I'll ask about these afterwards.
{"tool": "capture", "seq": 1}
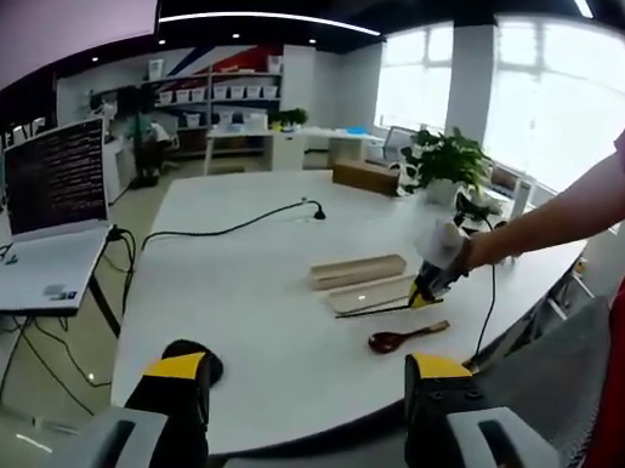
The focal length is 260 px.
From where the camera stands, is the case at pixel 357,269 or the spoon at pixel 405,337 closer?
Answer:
the spoon
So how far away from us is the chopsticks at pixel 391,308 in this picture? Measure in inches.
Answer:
about 18.9 inches
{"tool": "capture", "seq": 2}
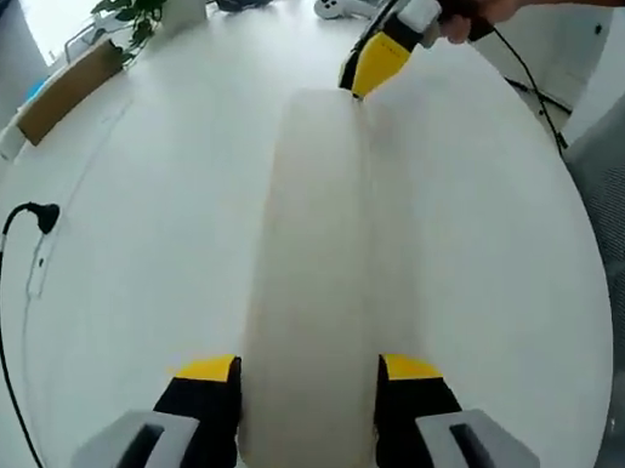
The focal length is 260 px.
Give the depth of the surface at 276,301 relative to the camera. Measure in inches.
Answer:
about 3.9 inches
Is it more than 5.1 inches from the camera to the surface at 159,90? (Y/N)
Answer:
Y
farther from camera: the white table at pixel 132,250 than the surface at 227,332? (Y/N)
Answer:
Y
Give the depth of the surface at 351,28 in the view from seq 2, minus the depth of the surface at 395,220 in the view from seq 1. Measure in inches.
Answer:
-21.2 inches
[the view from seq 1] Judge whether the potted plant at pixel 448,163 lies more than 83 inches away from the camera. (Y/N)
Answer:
N
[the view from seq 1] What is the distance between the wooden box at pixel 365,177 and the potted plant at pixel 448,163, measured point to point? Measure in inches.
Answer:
about 15.4 inches
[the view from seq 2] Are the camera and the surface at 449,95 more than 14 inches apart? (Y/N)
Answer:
N
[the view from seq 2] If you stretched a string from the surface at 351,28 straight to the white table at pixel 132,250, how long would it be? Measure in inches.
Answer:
about 17.9 inches
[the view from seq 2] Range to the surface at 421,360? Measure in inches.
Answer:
about 4.6 inches
